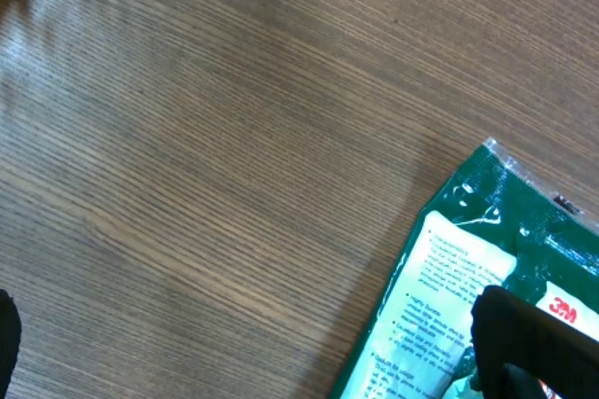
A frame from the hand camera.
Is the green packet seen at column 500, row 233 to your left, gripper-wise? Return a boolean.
false
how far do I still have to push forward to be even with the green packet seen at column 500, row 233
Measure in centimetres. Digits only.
11.8
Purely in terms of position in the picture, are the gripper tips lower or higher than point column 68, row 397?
higher
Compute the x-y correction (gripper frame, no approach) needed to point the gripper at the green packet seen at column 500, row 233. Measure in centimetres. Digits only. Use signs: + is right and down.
13.4, 6.3
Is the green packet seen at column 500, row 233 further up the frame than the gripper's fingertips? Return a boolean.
true
